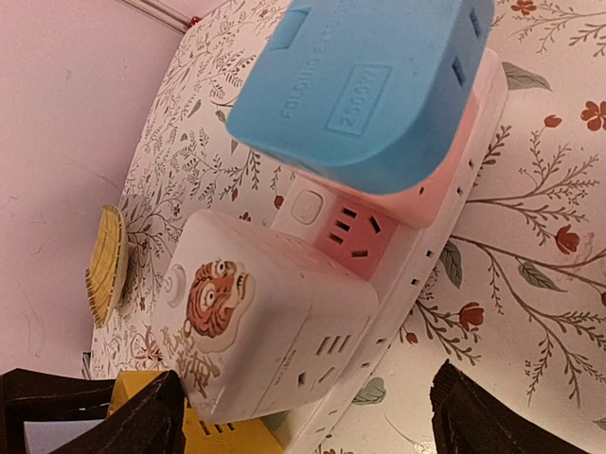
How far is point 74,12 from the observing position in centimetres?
40.8

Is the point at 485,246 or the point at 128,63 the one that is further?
the point at 128,63

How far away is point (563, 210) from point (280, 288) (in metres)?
0.120

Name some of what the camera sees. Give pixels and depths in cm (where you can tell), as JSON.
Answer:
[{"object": "strip", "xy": [406, 260], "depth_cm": 11.4}, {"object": "tiger sticker", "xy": [213, 299], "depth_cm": 8.8}, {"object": "blue adapter", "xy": [369, 77]}]

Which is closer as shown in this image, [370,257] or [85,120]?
[370,257]

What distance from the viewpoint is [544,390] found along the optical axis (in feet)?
0.307

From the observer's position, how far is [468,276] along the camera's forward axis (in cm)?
12.9

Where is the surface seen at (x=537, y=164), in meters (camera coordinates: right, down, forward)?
(0.104, -0.027, 0.116)

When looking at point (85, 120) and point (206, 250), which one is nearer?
point (206, 250)

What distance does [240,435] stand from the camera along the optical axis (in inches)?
4.51

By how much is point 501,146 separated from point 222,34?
400mm

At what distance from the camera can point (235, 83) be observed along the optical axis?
1.023 ft

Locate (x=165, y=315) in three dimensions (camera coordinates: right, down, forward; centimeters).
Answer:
(-4.9, 3.2, 10.4)

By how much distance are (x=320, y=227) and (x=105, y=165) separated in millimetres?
573

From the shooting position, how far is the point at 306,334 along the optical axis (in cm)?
8.9

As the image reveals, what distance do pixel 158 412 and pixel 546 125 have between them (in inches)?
7.36

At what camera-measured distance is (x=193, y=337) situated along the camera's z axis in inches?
3.56

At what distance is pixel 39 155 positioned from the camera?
0.437 meters
